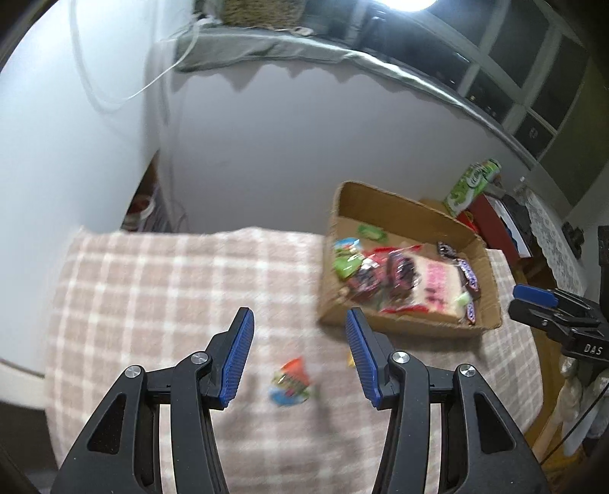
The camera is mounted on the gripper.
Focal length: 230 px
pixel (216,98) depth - 0.47m
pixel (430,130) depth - 0.59m
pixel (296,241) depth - 0.29m
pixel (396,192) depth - 0.83m
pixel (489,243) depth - 0.68m
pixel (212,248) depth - 0.26m
